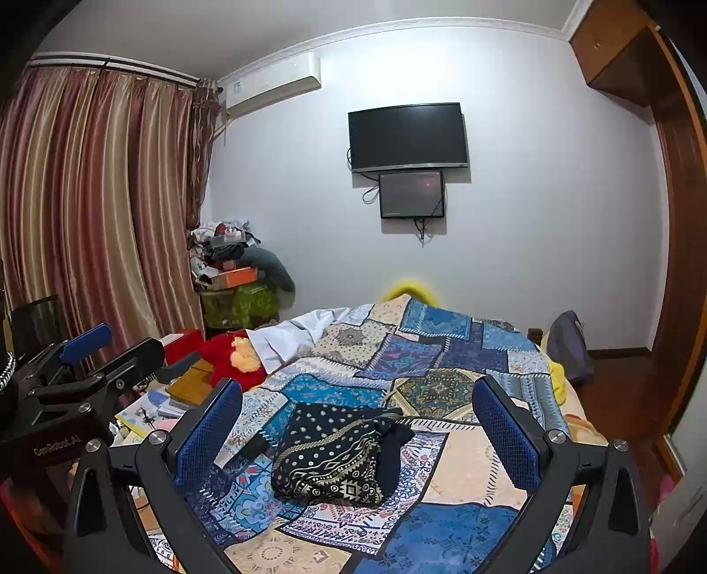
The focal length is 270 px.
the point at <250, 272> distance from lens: 5.8 ft
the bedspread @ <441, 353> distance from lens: 2.6 ft
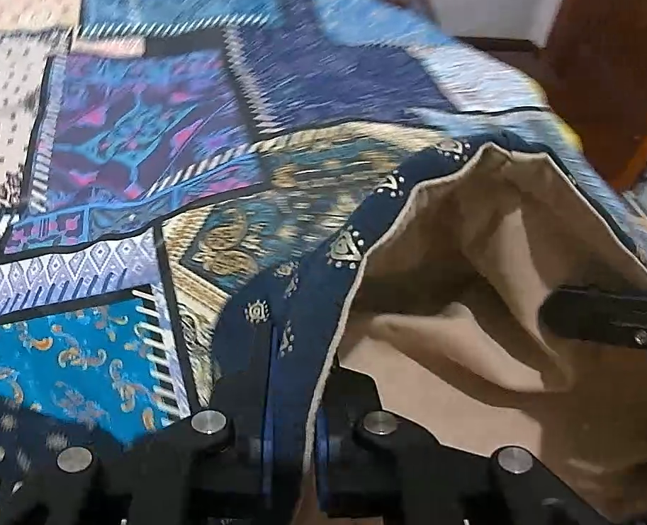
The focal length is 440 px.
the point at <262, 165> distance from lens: 0.9 ft
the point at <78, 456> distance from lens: 0.2 ft
